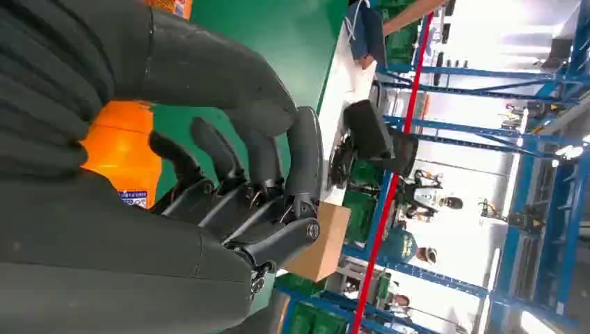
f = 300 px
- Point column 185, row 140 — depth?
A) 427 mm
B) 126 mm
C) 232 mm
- A
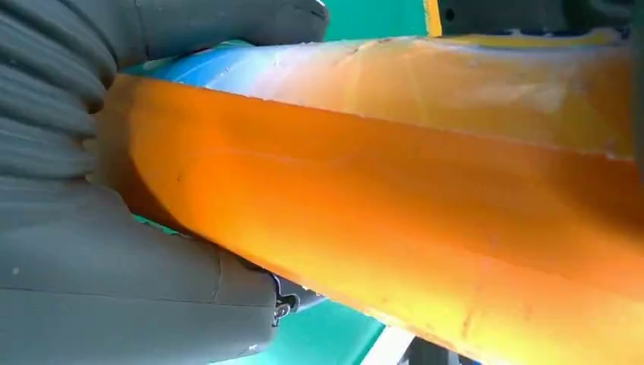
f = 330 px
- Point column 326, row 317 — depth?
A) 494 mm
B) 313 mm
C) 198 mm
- A
